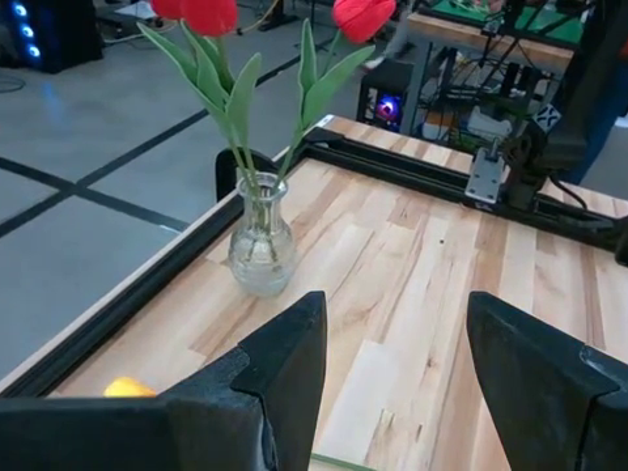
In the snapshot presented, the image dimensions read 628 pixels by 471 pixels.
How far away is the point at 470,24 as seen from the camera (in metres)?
1.772

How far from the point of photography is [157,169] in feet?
7.428

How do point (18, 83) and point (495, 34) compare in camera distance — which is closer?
point (495, 34)

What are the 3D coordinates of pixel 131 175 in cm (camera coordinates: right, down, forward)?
(-89.5, -29.5, 220.2)

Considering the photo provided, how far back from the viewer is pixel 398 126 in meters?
2.163

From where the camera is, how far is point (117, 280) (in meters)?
1.648

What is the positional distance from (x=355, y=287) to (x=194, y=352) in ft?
0.636

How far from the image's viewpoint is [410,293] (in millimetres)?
509

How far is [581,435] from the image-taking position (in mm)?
57

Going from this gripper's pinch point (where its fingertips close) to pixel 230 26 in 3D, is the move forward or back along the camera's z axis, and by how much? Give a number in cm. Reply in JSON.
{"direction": "forward", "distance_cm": 17.6}

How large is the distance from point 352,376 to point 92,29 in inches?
141.04

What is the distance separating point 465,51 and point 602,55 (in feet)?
4.710

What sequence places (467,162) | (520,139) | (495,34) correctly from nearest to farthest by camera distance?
1. (520,139)
2. (467,162)
3. (495,34)

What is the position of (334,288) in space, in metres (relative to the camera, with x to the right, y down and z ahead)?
(0.026, 0.063, 0.507)

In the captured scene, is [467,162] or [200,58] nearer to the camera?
[200,58]

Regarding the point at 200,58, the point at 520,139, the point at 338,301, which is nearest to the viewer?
the point at 200,58

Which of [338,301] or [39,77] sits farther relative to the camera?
[39,77]

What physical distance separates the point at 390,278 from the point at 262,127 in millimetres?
2354

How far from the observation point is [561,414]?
61 millimetres

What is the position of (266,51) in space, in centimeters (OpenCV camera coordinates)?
(-42.0, -166.6, 391.1)

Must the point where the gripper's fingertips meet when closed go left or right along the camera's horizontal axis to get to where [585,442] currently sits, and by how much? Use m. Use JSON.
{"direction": "right", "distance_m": 0.017}

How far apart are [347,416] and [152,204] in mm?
1833

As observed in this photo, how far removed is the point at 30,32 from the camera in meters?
2.915

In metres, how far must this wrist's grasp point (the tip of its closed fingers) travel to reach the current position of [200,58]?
0.275

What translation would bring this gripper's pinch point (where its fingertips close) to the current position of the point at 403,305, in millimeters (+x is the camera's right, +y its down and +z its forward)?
(85, 63, 385)

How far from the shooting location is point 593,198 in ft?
2.341

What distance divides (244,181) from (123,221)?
5.500 ft
